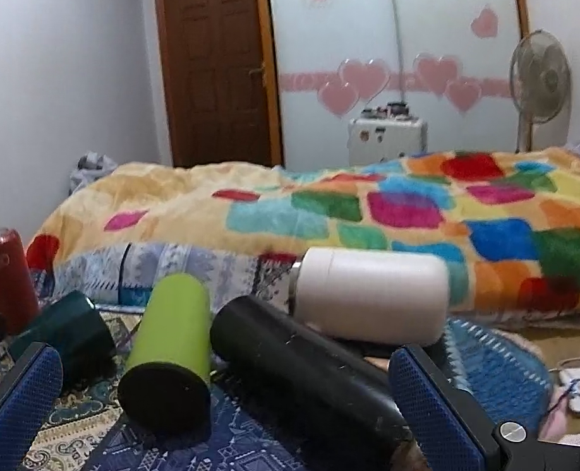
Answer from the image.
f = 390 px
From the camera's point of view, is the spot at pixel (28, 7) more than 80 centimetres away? Yes
